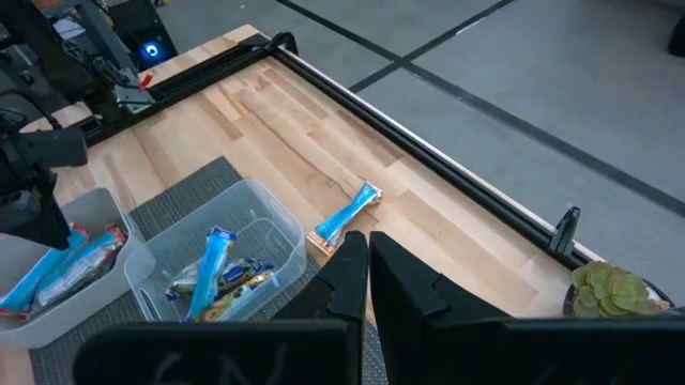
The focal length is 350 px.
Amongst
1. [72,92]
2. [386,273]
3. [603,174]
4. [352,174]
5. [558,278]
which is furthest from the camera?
[603,174]

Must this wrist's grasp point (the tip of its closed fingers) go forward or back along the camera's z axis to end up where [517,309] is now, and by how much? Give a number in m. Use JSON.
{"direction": "forward", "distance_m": 0.308}

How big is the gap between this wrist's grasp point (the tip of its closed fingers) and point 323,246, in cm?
38.7

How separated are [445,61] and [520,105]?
0.569m

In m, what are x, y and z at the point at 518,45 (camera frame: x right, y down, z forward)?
(1.145, -0.930, 2.222)

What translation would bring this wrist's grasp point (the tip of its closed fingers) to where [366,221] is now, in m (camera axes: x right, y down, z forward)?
(0.028, 0.028, 0.408)

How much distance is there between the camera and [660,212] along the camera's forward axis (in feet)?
4.607

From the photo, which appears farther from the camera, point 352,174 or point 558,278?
point 352,174

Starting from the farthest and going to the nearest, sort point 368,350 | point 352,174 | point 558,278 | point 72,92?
point 72,92 → point 352,174 → point 558,278 → point 368,350

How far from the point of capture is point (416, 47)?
2.328 metres

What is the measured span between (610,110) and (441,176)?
179.4cm

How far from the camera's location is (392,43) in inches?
93.95

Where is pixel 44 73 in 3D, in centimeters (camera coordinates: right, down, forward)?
(-49.5, -19.6, 57.8)

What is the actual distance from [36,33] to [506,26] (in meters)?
2.597

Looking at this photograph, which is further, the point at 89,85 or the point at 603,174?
the point at 603,174

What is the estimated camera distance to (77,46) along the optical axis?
1.974 ft

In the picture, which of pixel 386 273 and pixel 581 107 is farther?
pixel 581 107

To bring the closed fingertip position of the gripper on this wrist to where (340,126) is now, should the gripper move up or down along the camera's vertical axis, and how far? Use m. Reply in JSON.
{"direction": "up", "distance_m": 0.137}

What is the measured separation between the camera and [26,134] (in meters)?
0.372

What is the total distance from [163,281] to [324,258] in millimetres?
222

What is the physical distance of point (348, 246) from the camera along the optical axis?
0.305 ft

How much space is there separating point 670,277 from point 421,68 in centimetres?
157.1

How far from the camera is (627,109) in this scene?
1.780 m

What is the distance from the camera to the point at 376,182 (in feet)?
1.842

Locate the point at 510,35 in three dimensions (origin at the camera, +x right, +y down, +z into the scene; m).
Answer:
(1.127, -1.026, 2.299)

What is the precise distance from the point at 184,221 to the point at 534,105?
1949mm

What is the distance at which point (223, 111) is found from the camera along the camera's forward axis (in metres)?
0.718
